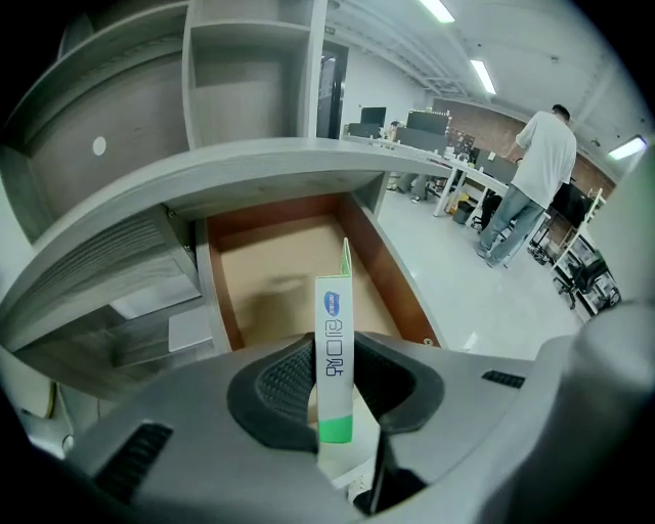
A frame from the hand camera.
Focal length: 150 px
How far is the spot at pixel (404, 334) from the spot at pixel (388, 128) in cm? 306.3 cm.
Depth of the spot at pixel (423, 151) from the viewer in cm? 159.2 cm.
The spot at pixel (413, 255): less than 200 cm from camera? Write 1 for yes and 0 for no. 1
I want the one farther from the camera, the spot at pixel (368, 336) or the spot at pixel (404, 334). The spot at pixel (404, 334).
For the log: distance between the spot at pixel (280, 124) and the spot at pixel (333, 189) in cm? 37.6 cm.
i need the depth for the spot at pixel (333, 189)
(Unit: cm) 18.0 cm.
Is the spot at pixel (280, 124) less than 60 cm from the camera? Write 1 for yes and 0 for no. 1
